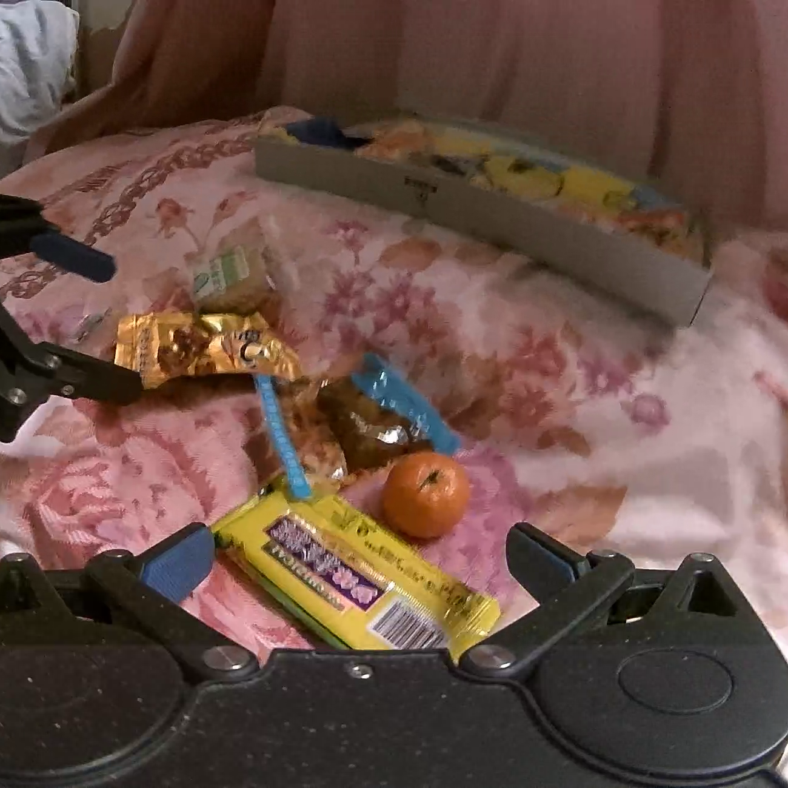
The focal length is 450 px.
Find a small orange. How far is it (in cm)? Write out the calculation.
Location: (427, 488)
Endpoints: (412, 536), (439, 454)
Span in the image = √((439 − 412)² + (536 − 454)²) = 86 px
True span ≈ 3.6 cm
Depth = focal length × true span ÷ span in the image = 450 × 3.6 ÷ 86 = 18.8 cm
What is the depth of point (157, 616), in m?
0.07
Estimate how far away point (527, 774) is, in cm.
3.5
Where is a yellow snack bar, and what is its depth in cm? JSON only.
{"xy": [339, 570], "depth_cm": 16.1}
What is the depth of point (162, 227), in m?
0.32
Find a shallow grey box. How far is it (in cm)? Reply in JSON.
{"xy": [662, 283], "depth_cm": 19.9}
